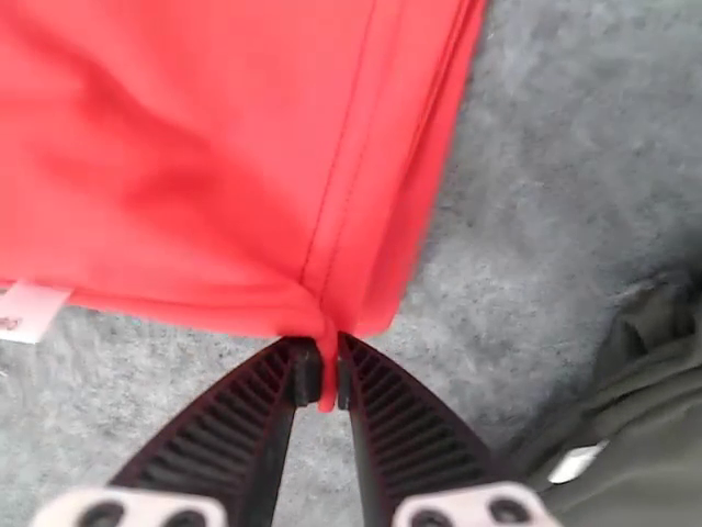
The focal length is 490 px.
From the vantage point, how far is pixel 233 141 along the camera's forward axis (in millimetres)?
127

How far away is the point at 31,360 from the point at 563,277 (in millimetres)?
186

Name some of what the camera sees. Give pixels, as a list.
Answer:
- small white label (27, 309)

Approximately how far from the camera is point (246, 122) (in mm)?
124

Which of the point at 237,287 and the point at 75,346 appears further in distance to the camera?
the point at 75,346

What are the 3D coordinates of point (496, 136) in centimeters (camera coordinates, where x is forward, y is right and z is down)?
(13.0, 3.5, -3.3)

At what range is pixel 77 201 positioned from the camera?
0.131 m

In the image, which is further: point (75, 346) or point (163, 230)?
point (75, 346)

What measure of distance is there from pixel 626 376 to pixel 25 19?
0.574 feet

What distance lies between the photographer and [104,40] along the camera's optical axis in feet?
0.380

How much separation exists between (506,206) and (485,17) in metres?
0.049

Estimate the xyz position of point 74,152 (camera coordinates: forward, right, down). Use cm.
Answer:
(12.6, -7.3, -2.9)

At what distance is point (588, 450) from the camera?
13.9 cm

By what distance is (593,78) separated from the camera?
0.121 metres

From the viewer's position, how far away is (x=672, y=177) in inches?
5.22

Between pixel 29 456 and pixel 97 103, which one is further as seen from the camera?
pixel 29 456

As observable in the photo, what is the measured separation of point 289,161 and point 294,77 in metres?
0.021

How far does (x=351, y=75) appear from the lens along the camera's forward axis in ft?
0.382
